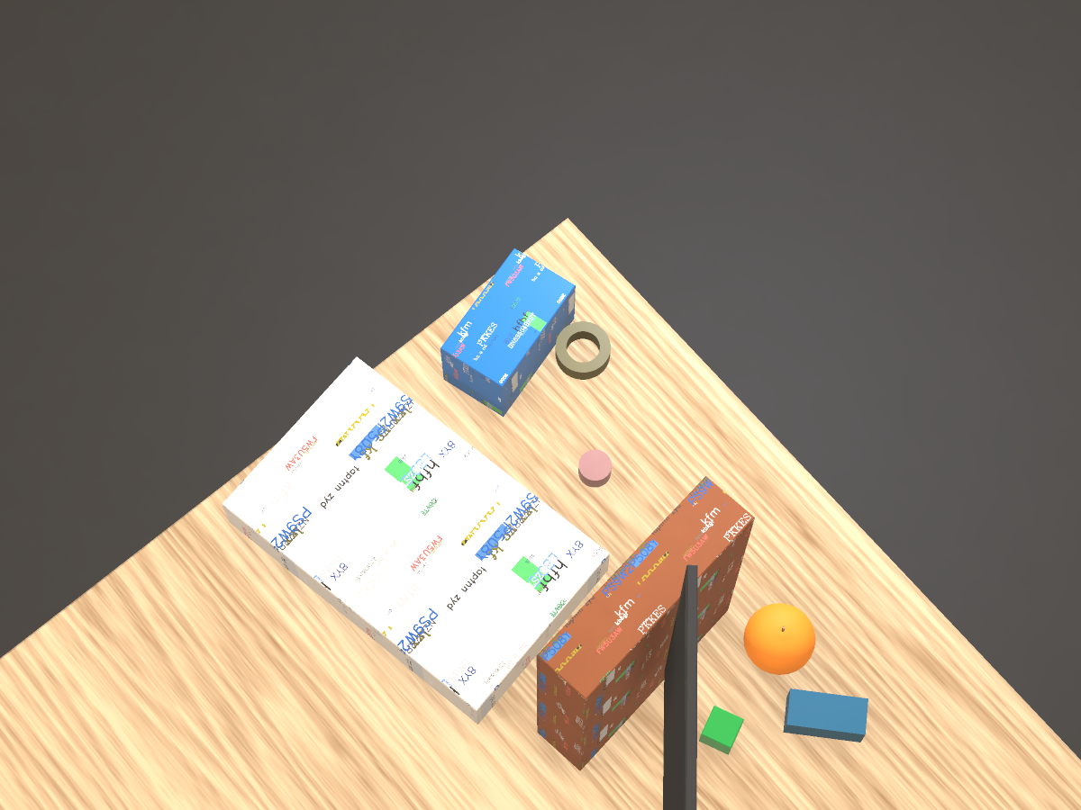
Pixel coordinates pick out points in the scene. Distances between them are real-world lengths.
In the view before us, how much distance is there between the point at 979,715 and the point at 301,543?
2.078ft

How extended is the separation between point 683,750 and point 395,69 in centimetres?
159.5

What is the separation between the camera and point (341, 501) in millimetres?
2055

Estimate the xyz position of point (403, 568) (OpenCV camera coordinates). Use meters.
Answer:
(-0.124, 0.147, 2.033)

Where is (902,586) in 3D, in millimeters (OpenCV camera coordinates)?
(334, 168, 2084)

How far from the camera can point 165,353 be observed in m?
2.883

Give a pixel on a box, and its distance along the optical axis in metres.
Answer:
(417, 538), 2.043 metres

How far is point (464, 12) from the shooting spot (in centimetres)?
305.8

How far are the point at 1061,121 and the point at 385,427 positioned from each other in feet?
4.278

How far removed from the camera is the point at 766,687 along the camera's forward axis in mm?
2050

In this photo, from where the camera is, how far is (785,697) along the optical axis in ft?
6.715

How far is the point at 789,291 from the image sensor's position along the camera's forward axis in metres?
2.913

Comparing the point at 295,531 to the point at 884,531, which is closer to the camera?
the point at 295,531

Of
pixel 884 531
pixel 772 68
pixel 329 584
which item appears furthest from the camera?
pixel 772 68

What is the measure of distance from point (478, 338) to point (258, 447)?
819 millimetres

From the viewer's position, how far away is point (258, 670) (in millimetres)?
2056

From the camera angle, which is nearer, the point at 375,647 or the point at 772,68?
the point at 375,647

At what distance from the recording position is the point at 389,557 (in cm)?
203.6
